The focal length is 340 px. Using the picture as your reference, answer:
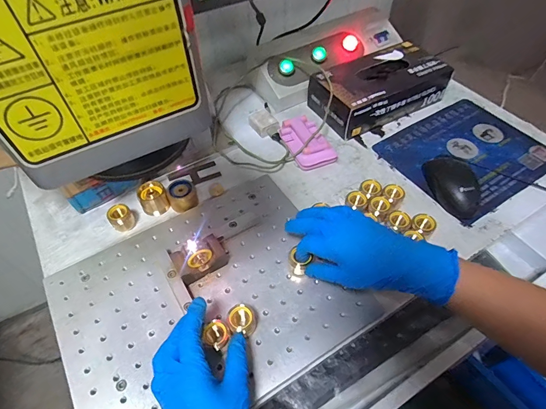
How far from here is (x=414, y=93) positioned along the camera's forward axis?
1.960ft

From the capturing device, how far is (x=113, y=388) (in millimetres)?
348

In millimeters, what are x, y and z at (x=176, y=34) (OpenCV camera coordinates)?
(-42, -74, 153)

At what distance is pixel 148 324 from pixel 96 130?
0.980 feet

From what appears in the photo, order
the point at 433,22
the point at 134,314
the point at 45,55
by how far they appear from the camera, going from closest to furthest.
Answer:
the point at 45,55
the point at 134,314
the point at 433,22

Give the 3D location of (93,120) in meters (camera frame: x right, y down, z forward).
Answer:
(-0.083, -0.039, 0.158)

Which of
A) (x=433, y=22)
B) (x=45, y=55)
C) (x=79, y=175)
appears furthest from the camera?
(x=433, y=22)

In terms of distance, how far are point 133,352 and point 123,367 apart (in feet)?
0.055

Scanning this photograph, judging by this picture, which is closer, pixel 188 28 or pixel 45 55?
pixel 45 55

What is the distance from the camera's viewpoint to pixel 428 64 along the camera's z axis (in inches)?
24.39

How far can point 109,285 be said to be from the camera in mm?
426

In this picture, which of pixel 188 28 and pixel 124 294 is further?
pixel 124 294

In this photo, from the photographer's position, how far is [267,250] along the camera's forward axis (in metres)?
0.455

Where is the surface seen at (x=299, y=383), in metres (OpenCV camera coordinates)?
(0.032, 0.221, 0.408)

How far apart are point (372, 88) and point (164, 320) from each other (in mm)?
475

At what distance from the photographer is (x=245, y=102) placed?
2.189 feet

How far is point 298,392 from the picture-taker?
0.403 meters

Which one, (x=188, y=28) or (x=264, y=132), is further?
(x=264, y=132)

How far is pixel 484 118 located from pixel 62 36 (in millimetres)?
684

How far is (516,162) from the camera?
0.556m

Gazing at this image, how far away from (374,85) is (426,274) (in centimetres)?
36.2

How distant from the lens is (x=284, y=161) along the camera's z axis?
0.562 meters

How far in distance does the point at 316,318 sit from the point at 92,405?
254 millimetres
